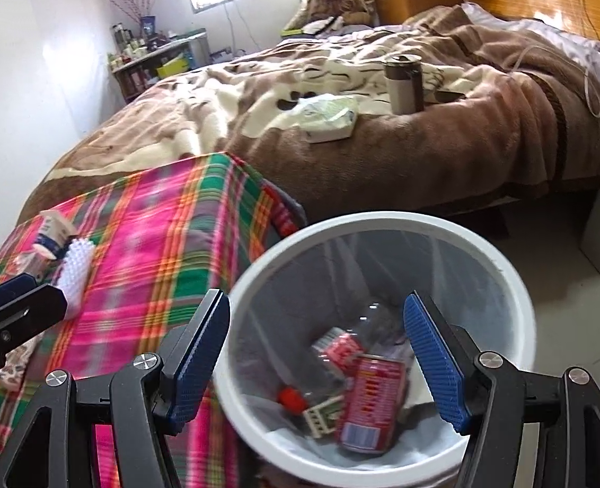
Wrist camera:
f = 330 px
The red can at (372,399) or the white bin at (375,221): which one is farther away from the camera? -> white bin
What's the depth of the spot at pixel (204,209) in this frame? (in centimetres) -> 39.5
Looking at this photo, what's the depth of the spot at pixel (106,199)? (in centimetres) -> 49.6
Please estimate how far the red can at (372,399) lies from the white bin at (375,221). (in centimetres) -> 16.3
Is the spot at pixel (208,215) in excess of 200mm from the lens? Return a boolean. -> true
